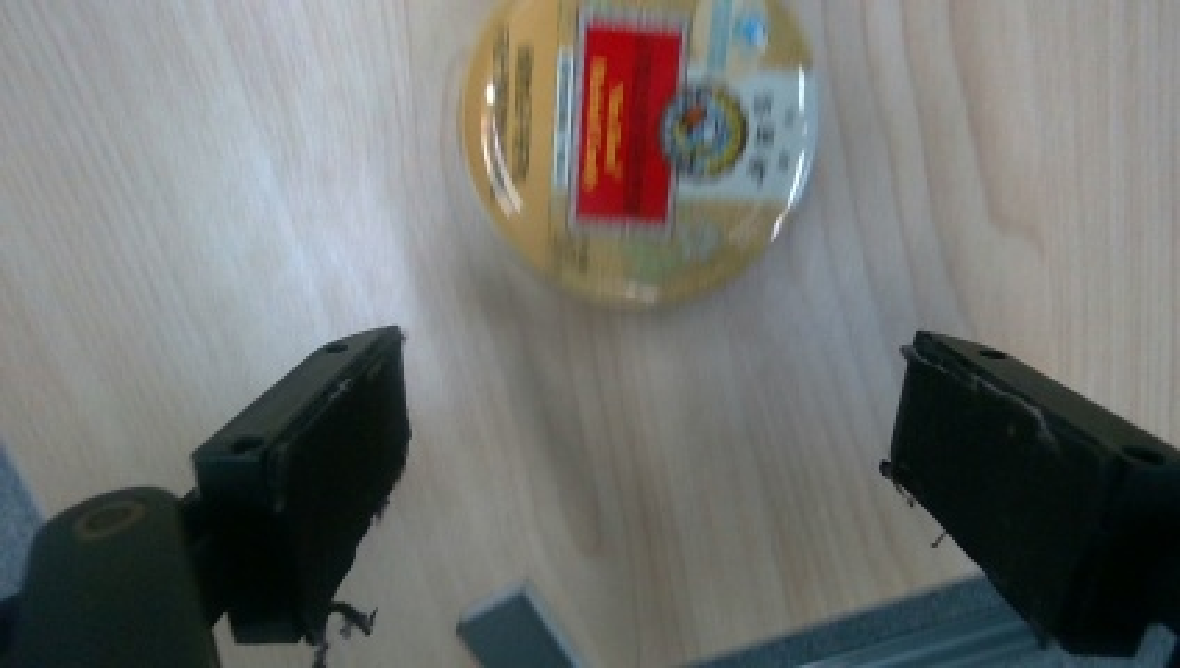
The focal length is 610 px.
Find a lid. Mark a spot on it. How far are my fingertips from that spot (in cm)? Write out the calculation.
Where the fingertips would meet: at (636, 368), depth ≈ 11.2 cm
Lid: at (641, 121), depth ≈ 11.5 cm
Forward = object depth - fingertip depth = 11.5 - 11.2 = 0.3 cm
Right of the fingertips ≈ 0.1 cm
Down from the fingertips ≈ -4.7 cm
Distance = √(forward² + right² + down²) = √(0.3² + 0.1² + (-4.7)²) = 4.7 cm
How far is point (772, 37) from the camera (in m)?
0.114
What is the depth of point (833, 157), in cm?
14.4
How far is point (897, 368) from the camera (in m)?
0.159
